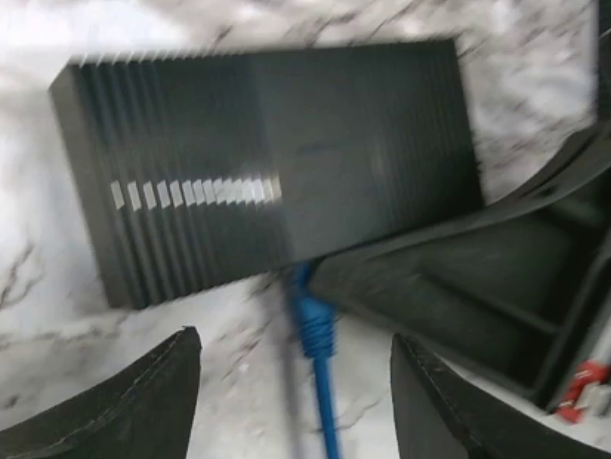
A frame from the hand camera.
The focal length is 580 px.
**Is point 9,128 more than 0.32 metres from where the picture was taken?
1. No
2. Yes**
1.

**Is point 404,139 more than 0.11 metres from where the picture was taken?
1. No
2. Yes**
2.

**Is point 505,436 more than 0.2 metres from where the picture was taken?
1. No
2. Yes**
1.

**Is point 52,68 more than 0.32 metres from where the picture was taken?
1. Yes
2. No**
2.

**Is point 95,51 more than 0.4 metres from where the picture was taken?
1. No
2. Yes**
1.

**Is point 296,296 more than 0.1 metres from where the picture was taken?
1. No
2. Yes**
2.

